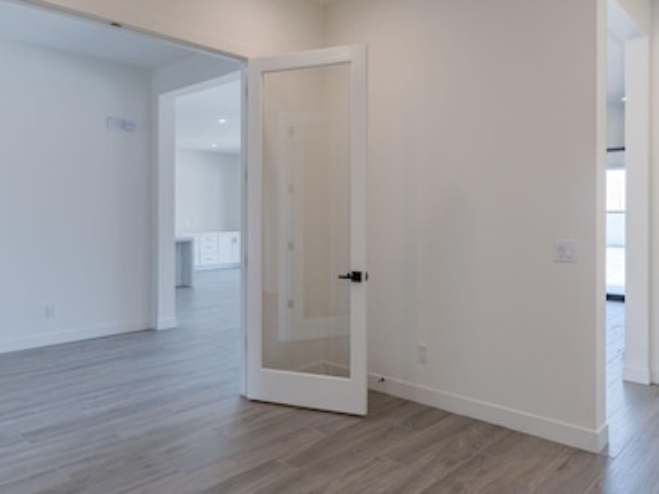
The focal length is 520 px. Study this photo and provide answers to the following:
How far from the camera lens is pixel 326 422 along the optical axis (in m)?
3.50

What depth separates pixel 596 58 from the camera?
2.77 m

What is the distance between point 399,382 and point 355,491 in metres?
1.36

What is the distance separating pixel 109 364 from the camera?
4.97m

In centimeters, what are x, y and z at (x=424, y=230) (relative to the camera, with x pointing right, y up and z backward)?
(71, 13, -372)

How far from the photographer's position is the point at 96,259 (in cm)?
598

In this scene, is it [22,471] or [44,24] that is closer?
[22,471]

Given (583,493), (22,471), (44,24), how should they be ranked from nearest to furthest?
1. (583,493)
2. (22,471)
3. (44,24)

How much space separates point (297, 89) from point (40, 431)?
9.25 feet

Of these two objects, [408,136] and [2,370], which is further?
[2,370]

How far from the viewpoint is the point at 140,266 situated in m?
6.33

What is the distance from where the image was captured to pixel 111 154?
6027mm

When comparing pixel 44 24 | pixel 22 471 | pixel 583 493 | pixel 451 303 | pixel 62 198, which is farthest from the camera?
pixel 62 198

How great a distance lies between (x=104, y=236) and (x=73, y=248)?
1.13 ft

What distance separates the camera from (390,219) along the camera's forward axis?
3933mm

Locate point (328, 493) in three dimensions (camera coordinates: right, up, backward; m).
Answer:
(0.01, -1.19, -2.64)

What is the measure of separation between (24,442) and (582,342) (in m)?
3.36

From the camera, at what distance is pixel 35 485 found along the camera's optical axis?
9.33 feet

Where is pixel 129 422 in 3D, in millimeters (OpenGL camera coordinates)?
(-1294, -1137, -3620)

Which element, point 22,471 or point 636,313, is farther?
point 636,313

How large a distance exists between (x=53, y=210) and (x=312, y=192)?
3.27 metres

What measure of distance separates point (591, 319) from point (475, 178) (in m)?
1.14

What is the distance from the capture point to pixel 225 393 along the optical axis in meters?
4.12
